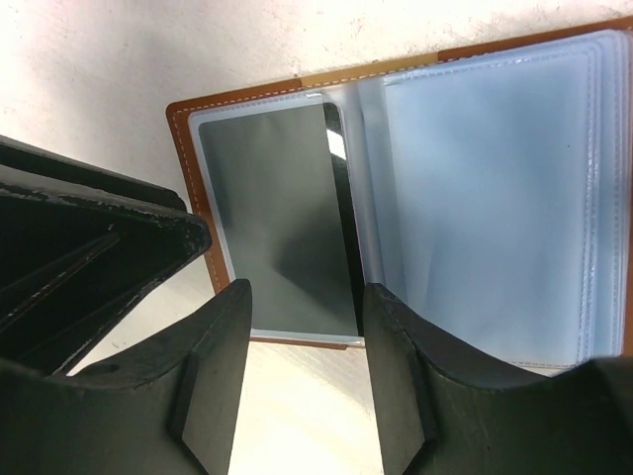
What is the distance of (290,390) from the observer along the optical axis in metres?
0.20

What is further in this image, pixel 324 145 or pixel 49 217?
pixel 324 145

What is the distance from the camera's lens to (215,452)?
93 millimetres

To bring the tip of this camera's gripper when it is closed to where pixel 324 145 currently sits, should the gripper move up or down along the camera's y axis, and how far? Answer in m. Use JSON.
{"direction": "up", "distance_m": 0.048}

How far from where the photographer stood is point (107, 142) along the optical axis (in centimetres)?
18.8

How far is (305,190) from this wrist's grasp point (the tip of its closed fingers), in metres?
0.03

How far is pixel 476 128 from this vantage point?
0.12 m

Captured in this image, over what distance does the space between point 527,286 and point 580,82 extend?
0.06m

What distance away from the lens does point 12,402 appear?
35 mm

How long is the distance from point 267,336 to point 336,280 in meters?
0.05

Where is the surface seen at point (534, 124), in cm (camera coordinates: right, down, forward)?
(5.9, -3.1, 11.6)

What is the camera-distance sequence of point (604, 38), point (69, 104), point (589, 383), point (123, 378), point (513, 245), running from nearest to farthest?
1. point (589, 383)
2. point (123, 378)
3. point (604, 38)
4. point (513, 245)
5. point (69, 104)

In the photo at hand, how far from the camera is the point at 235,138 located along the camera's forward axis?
0.502 ft

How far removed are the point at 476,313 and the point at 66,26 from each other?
19.3cm

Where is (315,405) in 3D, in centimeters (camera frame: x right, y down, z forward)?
(-0.1, 7.8, 20.0)

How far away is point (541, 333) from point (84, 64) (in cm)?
20.1

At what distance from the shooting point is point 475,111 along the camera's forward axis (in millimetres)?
121

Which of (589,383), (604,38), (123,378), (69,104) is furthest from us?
(69,104)

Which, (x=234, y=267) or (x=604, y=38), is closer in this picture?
(x=604, y=38)

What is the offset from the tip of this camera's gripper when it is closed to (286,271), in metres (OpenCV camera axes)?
(-0.008, -0.005, 0.017)

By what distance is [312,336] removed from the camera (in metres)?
0.17

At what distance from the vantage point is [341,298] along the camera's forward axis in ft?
0.53

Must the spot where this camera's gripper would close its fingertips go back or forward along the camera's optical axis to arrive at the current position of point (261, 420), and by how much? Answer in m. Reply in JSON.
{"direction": "forward", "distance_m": 0.070}

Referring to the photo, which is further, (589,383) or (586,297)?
(586,297)

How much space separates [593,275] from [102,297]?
14.7 cm

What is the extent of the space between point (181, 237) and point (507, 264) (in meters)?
0.11

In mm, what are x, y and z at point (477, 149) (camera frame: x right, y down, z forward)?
(46, -25, 124)
